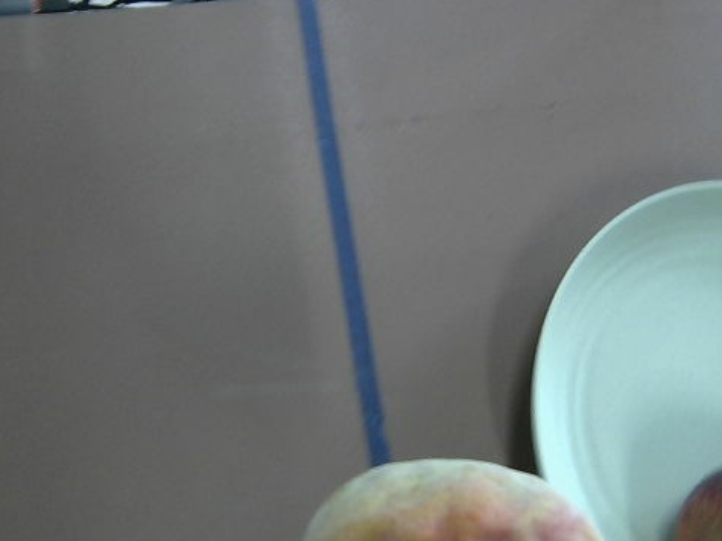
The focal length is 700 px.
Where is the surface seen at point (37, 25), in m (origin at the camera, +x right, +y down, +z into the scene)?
(-0.160, -0.122, 0.349)

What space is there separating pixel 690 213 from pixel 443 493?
26.6 cm

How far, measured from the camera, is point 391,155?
0.358 m

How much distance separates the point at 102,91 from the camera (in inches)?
13.58

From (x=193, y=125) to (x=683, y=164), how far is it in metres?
0.263

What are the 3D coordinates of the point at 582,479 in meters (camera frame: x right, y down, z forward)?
(0.100, 0.095, 0.318)

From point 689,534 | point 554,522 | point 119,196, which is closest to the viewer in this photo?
point 554,522

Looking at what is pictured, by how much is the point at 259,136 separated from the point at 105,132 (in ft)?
0.239

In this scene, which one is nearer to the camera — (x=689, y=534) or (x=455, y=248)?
(x=689, y=534)

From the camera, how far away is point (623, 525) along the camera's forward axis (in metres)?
0.319

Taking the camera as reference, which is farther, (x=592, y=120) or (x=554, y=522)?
(x=592, y=120)

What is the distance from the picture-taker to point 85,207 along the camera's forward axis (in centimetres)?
33.0

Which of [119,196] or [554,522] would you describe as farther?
[119,196]

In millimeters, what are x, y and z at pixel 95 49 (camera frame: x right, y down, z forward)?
(-132, -110, 350)

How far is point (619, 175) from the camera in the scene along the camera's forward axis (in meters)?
0.374

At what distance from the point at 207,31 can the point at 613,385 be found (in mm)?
270

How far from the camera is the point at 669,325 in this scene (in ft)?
1.148

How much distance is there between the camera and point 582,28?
15.55 inches

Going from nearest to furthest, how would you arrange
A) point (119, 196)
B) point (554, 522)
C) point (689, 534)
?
point (554, 522) → point (689, 534) → point (119, 196)

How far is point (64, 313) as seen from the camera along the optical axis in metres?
0.317

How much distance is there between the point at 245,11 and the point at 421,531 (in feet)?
0.996

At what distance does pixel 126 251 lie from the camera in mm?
328

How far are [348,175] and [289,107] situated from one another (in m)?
0.047
